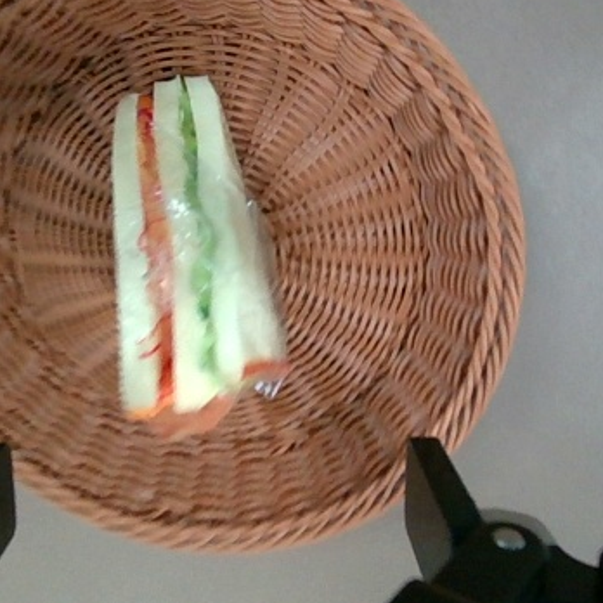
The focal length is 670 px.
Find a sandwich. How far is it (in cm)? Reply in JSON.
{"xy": [191, 265], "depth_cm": 25.0}
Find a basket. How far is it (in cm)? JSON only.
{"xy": [404, 144], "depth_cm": 32.0}
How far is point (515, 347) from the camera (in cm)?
35.2
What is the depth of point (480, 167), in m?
0.27
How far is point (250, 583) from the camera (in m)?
0.40
